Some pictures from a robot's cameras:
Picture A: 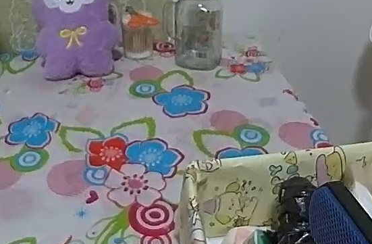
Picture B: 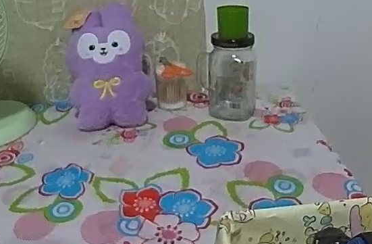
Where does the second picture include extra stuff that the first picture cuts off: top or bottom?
Top
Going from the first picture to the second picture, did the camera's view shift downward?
No
